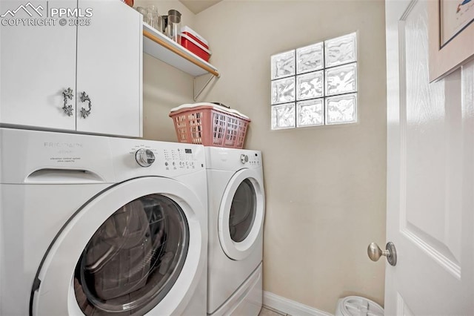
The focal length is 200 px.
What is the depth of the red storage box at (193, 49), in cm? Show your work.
Endpoints: (180, 36), (209, 58)
Real size ~ 30.0 cm
Size in the image = sqrt((209 - 180)**2 + (58 - 36)**2) = 36 px
Depth = focal length * real size / size in the image = 200 * 30.0 / 36 = 166.7 cm
